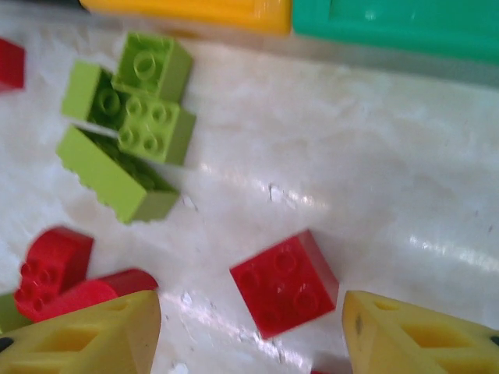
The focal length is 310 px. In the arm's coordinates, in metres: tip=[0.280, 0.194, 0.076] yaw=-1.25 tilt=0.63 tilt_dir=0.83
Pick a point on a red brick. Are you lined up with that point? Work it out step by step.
Red brick: at (284, 284)
Going straight down, the gripper lands at: (273, 288)
Error right in the image ≈ 0.005 m
Error up in the image ≈ 0.002 m
Image right, in the arm's axes = (cos(yaw), sin(yaw)) = (cos(-1.25), sin(-1.25)) = (0.315, -0.949)
Image up, in the arm's axes = (-sin(yaw), cos(yaw)) = (0.949, 0.315)
Move = error right · image right + error up · image up = 0.005 · (0.315, -0.949) + 0.002 · (0.949, 0.315) = (0.003, -0.004) m
Target = tip + move = (0.280, 0.194) + (0.003, -0.004) = (0.283, 0.190) m
Distance to move = √(0.003² + (-0.004)²) = 0.005 m
Lined up (within 0.02 m)? 0.005 < 0.02, so yes
